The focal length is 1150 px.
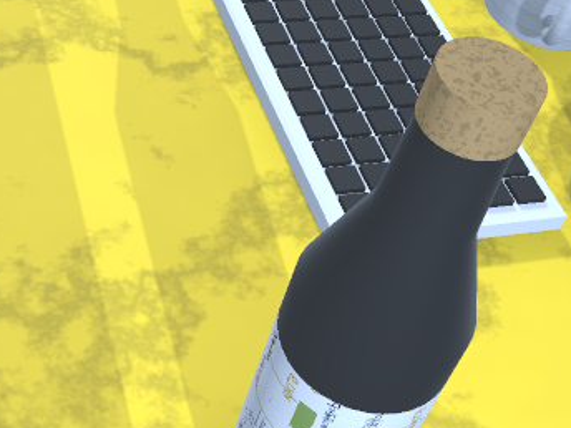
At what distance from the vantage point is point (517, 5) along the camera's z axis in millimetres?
720

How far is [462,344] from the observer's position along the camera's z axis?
1.184 feet

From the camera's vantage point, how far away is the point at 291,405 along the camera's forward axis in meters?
0.38

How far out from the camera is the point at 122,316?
1.688ft

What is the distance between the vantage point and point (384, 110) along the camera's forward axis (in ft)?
2.06

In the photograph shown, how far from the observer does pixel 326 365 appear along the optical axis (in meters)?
0.36

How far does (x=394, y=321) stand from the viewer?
1.127ft
